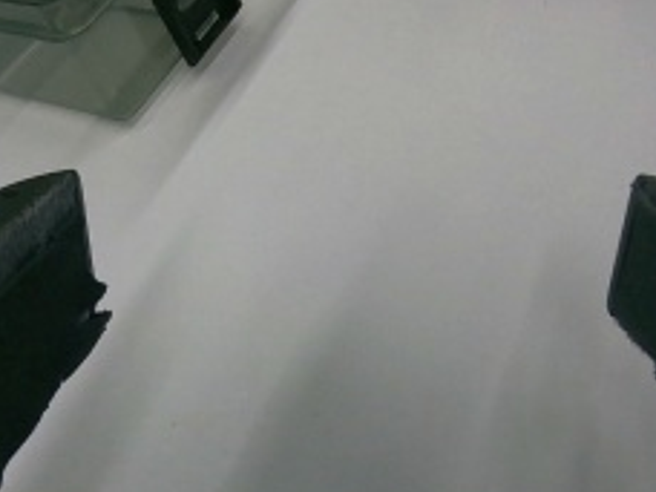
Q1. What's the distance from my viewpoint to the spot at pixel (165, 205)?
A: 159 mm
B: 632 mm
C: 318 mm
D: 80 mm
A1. A

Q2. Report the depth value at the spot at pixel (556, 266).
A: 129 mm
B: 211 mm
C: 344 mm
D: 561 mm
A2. A

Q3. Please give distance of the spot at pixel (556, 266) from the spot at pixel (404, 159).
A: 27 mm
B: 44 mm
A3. B

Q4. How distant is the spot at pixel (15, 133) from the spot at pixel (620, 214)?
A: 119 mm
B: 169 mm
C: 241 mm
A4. B

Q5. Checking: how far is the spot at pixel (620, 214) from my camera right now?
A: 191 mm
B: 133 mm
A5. B

